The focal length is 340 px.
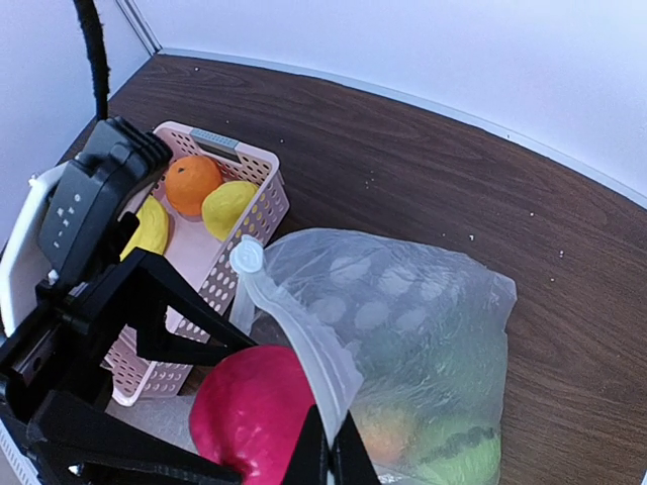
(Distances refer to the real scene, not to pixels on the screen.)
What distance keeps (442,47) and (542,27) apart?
0.134 m

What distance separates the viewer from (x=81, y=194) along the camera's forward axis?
0.078 meters

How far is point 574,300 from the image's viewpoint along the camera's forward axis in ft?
1.012

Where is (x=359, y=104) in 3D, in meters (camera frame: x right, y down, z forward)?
(0.045, -0.197, 0.469)

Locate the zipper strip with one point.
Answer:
[303,354]

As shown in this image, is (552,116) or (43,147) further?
(43,147)

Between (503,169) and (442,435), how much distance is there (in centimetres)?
31.8

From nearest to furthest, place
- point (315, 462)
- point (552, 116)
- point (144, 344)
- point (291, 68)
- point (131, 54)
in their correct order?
point (315, 462) → point (144, 344) → point (552, 116) → point (291, 68) → point (131, 54)

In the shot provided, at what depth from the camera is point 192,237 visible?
16.34 inches

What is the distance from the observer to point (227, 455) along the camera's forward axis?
0.113 metres

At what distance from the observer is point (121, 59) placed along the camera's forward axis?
2.084 feet

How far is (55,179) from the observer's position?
80mm

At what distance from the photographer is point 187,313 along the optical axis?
0.539ft

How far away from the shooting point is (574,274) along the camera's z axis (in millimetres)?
320

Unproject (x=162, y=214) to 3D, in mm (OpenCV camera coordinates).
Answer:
(-207, -32, 393)

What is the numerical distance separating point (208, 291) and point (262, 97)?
0.340 meters

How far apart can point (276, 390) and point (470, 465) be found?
237 millimetres

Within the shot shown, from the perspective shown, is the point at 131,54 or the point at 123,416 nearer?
the point at 123,416
